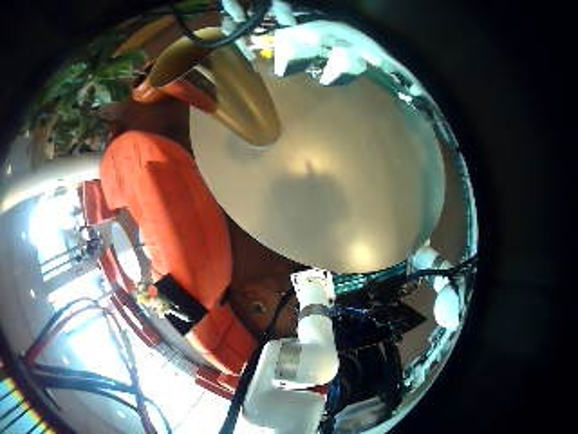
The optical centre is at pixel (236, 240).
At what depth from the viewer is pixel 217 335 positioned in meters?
1.208

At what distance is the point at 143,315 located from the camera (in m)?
3.176

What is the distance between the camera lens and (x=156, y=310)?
87.0 centimetres

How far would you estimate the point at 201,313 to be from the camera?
2.448 feet

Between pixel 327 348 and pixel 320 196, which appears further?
pixel 320 196

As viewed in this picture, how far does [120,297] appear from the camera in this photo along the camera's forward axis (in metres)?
2.852

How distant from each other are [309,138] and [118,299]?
4.690 m

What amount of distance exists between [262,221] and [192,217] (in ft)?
1.955

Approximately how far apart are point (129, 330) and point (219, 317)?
12.304 feet

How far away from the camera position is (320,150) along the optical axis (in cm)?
24.2

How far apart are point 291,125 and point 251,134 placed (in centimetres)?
12.9

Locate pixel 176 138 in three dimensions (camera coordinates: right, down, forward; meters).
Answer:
(-0.658, -1.133, 1.194)

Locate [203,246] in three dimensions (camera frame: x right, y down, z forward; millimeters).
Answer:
(-213, 42, 877)

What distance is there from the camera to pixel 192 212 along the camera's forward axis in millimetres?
844

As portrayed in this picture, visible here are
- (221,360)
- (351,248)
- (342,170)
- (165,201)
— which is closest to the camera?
(342,170)

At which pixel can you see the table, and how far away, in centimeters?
(344, 181), 24.2 centimeters

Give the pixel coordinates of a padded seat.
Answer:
[172, 217]

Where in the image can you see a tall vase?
[239,94]

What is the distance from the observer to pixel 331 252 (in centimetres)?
30.4

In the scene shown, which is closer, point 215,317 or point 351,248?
point 351,248
